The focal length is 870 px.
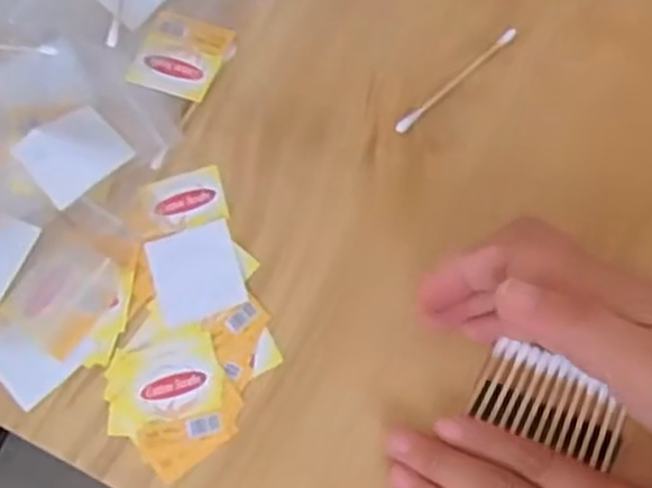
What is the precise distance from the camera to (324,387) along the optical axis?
1.215ft

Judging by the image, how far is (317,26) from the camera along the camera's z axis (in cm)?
43.3

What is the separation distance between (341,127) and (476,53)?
7.1 centimetres

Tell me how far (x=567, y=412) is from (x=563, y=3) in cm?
18.9

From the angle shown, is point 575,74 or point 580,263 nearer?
point 580,263

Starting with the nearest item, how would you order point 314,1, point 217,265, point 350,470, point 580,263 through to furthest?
point 580,263, point 350,470, point 217,265, point 314,1

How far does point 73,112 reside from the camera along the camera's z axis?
16.51 inches

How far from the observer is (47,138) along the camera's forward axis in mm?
413

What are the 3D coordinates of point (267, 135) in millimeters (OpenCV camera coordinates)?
(-27, -51, 420)

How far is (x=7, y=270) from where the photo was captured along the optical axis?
1.326ft

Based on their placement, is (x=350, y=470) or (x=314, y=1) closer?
(x=350, y=470)

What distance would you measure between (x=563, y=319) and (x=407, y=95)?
0.162m

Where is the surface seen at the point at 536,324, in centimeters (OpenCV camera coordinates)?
(7.1, 2.7, 29.0)

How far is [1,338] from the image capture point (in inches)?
15.58

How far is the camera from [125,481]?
37.0 centimetres

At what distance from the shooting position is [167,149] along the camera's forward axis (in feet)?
1.337

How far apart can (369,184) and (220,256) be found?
2.96 inches

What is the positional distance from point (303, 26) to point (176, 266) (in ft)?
0.438

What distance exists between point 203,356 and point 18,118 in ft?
0.485

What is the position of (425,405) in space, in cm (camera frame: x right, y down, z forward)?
(4.2, 6.8, 36.2)

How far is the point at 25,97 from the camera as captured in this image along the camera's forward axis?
425 millimetres

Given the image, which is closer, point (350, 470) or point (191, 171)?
point (350, 470)

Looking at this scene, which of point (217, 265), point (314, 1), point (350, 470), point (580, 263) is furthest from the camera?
point (314, 1)
